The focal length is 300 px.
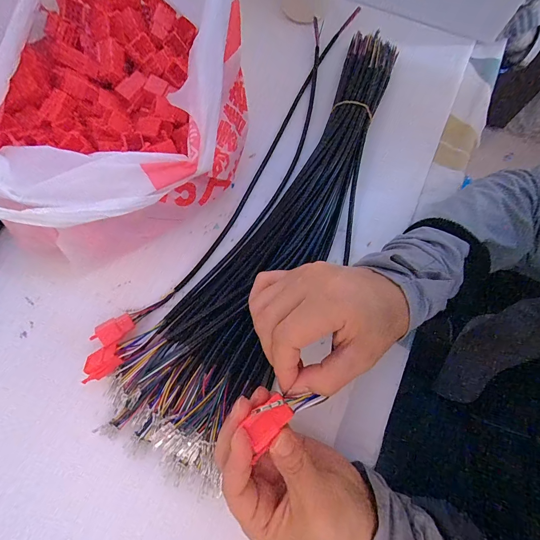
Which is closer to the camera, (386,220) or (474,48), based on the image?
(474,48)

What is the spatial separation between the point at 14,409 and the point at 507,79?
2.663ft

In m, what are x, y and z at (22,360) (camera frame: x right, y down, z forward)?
(-0.234, 0.085, 0.287)

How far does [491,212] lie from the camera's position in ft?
0.861

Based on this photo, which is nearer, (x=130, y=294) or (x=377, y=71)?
(x=130, y=294)

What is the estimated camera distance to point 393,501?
0.726ft

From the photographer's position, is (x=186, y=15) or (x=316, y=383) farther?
(x=186, y=15)

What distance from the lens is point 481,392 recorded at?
313 millimetres

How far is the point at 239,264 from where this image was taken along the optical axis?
0.289 metres

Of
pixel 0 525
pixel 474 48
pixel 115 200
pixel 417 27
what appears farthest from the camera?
pixel 417 27

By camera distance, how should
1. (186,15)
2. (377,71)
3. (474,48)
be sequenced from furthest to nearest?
(474,48) → (377,71) → (186,15)

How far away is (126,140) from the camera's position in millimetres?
279

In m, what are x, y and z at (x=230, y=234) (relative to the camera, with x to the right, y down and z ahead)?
(-0.042, -0.038, 0.320)

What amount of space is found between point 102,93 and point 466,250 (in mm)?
346

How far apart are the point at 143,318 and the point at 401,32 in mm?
551

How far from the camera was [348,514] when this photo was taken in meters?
0.184

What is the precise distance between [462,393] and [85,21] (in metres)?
0.532

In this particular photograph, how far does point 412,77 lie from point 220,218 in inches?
13.06

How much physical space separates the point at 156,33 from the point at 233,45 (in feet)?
0.273

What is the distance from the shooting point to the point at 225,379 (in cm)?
24.3

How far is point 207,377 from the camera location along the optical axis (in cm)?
24.8

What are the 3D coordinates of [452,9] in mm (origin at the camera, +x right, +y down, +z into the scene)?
(273, -389, 453)

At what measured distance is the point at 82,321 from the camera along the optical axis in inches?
11.74
